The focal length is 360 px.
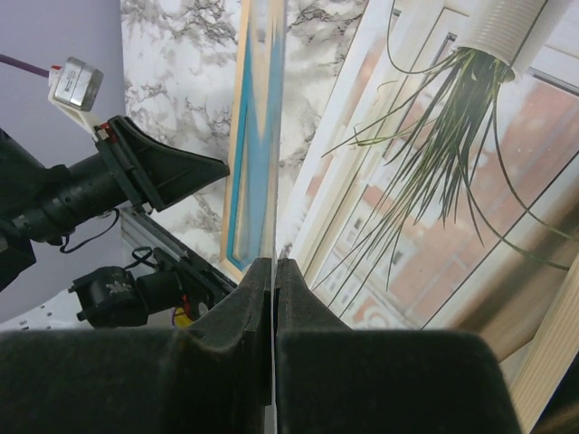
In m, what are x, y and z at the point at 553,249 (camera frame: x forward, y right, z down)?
(0.194, 0.145, 0.017)

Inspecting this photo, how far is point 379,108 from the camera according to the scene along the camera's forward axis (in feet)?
0.856

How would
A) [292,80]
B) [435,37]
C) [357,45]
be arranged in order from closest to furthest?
[435,37], [357,45], [292,80]

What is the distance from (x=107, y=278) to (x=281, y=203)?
30.2 centimetres

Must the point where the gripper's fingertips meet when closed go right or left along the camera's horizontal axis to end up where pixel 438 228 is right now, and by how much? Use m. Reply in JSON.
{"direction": "right", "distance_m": 0.106}

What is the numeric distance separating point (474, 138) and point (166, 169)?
0.286 meters

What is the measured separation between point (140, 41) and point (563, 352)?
654 mm

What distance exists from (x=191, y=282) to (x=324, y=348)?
547mm

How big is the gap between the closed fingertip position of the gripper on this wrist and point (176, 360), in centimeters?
11.6

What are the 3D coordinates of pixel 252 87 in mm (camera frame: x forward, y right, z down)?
(366, -40, -136)

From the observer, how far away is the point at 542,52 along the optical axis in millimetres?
185

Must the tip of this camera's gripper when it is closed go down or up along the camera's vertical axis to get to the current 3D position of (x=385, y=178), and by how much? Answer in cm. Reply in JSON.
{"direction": "up", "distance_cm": 5.0}

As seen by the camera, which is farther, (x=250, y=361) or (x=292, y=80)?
(x=292, y=80)

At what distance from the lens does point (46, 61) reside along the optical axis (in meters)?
0.609

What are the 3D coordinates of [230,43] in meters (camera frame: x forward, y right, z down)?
(0.391, -0.068, -0.194)

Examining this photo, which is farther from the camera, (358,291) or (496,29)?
(358,291)

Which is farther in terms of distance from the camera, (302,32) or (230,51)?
(230,51)

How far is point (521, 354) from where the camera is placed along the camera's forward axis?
0.214 meters

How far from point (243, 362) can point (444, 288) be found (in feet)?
0.739

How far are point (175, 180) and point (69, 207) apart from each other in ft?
0.341

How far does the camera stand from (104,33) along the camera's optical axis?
65.0 centimetres

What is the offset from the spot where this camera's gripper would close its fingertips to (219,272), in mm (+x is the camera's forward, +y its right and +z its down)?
(343, -95, 55)

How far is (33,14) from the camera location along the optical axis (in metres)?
0.581

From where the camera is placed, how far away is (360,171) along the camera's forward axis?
0.927 ft

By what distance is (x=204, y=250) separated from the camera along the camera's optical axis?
20.21 inches

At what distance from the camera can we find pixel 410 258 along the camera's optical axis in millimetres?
261

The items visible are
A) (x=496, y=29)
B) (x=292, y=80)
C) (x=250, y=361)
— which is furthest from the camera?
(x=292, y=80)
